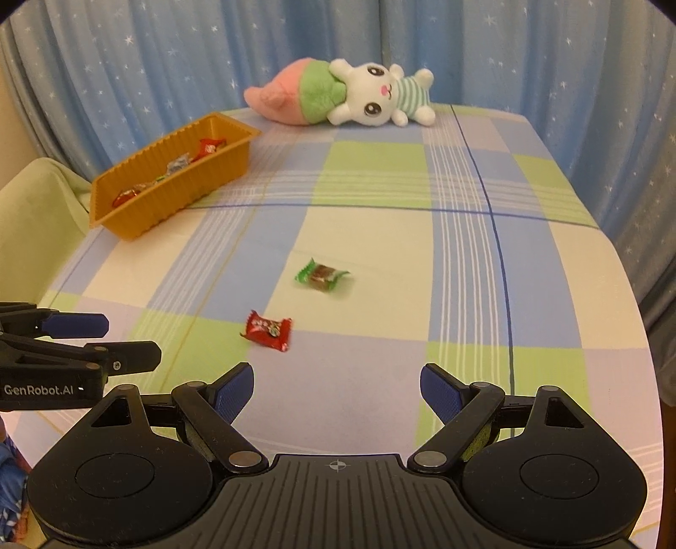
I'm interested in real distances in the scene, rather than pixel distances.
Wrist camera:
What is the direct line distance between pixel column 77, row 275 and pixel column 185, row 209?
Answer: Roughly 20.7 centimetres in a straight line.
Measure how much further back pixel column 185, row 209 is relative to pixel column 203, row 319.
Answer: Around 12.7 centimetres deeper.
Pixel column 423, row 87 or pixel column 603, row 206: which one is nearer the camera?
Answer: Pixel column 423, row 87, by the look of it.
